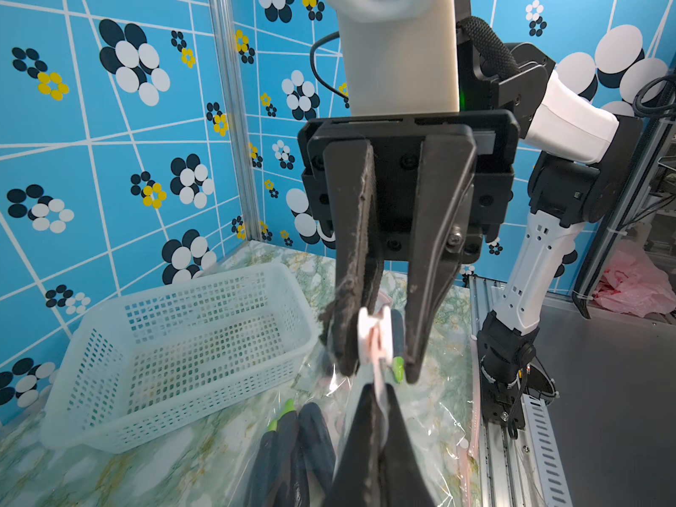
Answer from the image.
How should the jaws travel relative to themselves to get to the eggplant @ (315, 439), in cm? left 8.6 cm; down 36.0 cm; forward 19.3 cm
